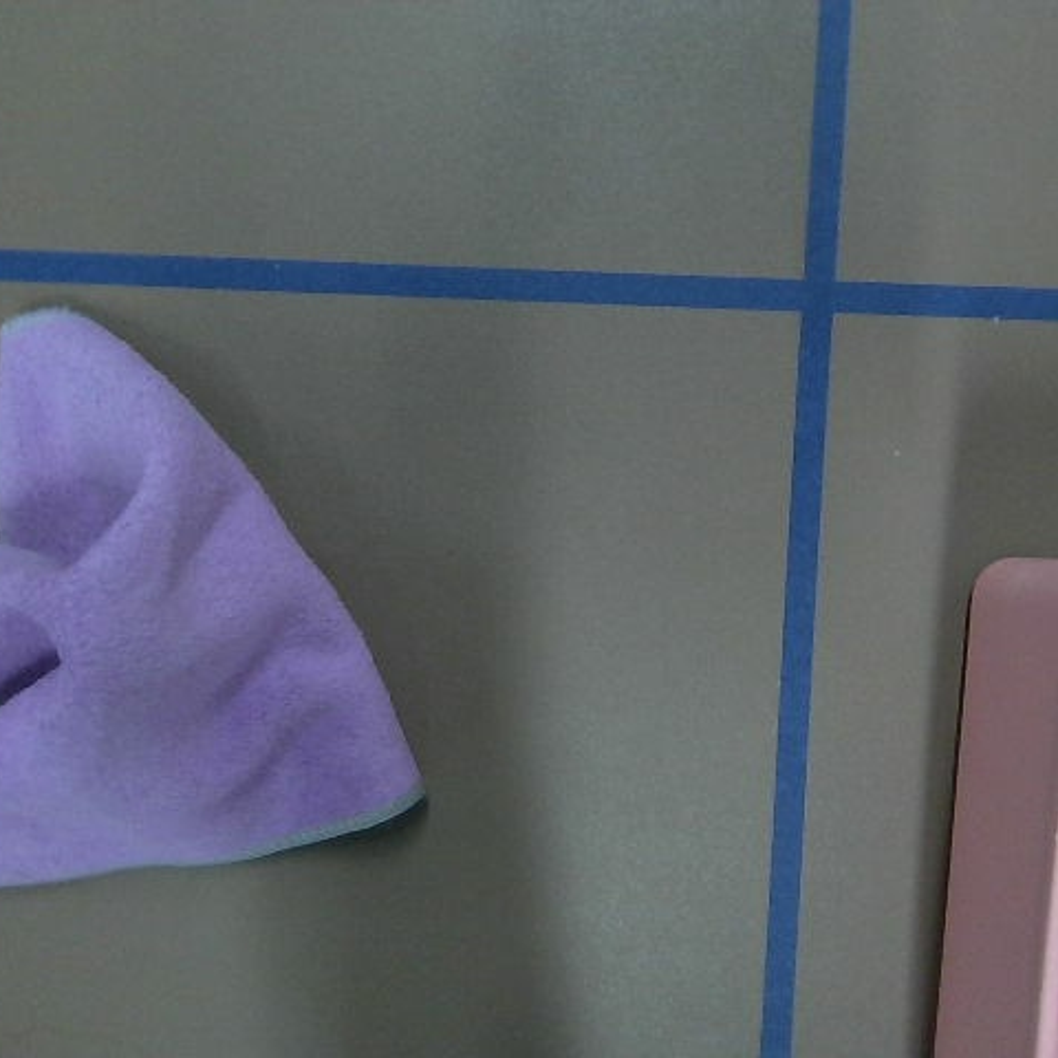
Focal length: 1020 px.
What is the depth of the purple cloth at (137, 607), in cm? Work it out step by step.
Real size ≈ 16.7 cm
Opposite edges: (106, 333), (167, 863)
Size in pixels = sqrt((167 - 106)^2 + (863 - 333)^2) = 533 px
Depth = focal length * real size / size in pixels = 1020 * 16.7 / 533 = 32.0 cm
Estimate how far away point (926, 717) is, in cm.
33.1
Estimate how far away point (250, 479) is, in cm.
31.0
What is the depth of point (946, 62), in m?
0.319
